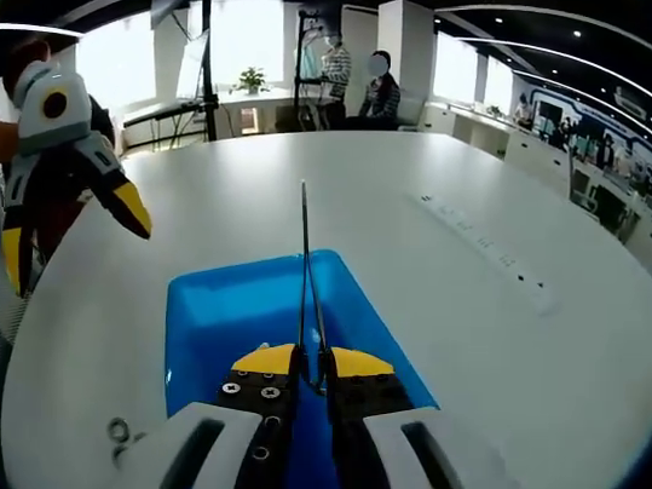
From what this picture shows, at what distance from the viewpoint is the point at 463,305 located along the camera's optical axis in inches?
8.45

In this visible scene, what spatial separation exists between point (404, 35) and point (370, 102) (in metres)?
2.212

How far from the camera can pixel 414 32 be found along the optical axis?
2777mm

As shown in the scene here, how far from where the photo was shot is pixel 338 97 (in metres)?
2.130

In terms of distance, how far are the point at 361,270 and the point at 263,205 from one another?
17.5 cm

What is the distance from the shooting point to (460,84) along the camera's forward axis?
3.760 metres

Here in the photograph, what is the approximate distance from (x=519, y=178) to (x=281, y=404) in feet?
2.689

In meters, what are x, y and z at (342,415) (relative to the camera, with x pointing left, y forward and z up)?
(-0.005, 0.063, -0.050)

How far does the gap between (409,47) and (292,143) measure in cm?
385.3

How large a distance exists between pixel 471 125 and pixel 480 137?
0.629 feet

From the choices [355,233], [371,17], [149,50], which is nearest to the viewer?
[355,233]

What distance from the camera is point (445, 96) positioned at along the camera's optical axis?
3797 millimetres

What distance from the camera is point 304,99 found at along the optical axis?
188.1cm

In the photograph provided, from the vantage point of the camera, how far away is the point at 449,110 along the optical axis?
2.472 metres

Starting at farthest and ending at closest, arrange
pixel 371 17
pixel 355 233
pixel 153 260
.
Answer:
pixel 371 17, pixel 355 233, pixel 153 260

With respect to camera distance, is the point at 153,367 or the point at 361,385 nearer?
the point at 361,385

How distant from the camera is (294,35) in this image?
288.2cm

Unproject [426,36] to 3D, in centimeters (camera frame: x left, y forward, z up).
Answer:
(-168.0, 288.2, 331.4)

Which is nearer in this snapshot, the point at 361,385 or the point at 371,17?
the point at 361,385

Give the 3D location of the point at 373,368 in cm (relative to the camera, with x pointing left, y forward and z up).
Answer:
(-1.8, 9.0, -4.8)

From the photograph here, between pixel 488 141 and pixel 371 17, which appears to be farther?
pixel 371 17

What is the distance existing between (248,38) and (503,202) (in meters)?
3.977

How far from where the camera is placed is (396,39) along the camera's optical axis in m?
2.876
